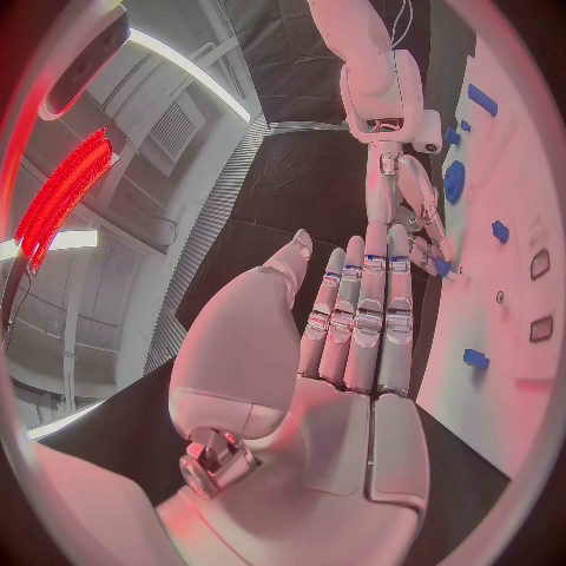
Depth order question: does the spot at pixel [281, 142] come after the spot at pixel [176, 265] going away from the camera?
A: Yes B: No
Answer:
B
Depth order question: does the spot at pixel [284, 238] come after the spot at pixel [221, 170] going away from the camera?
A: No B: Yes
Answer:
A
Depth order question: does the spot at pixel [197, 226] come after the spot at pixel [318, 173] going away from the camera?
A: Yes B: No
Answer:
A
Compute the norm of the vector from the spot at pixel [254, 192] to the spot at pixel [318, 173].
A: 0.499 metres B: 0.308 metres C: 0.807 metres
Answer:
A
